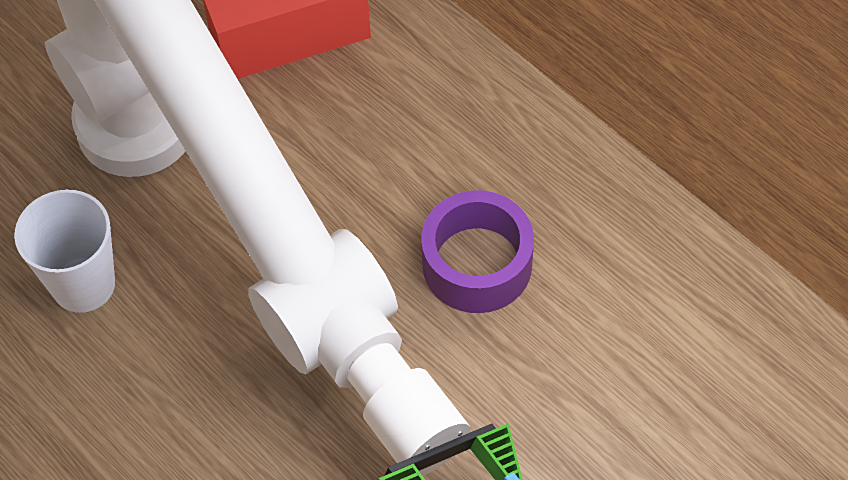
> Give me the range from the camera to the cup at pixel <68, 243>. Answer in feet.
5.3 feet.
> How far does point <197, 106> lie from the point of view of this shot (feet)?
4.7 feet.
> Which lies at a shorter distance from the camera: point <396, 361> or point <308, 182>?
Point <396, 361>.
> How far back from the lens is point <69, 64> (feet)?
5.1 feet.
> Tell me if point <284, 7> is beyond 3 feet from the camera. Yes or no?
Yes.
